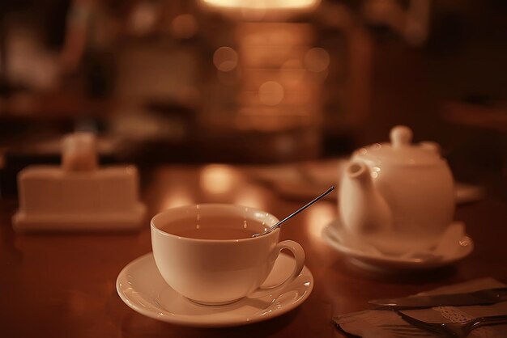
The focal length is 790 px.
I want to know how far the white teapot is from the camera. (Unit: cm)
approx. 72.9 cm

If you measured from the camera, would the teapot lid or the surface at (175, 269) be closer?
the surface at (175, 269)

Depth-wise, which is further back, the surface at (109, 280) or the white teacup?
the surface at (109, 280)

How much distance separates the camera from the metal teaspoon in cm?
approx. 64.5 cm

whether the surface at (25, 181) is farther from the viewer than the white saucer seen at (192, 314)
yes

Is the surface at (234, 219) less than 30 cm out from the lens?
no

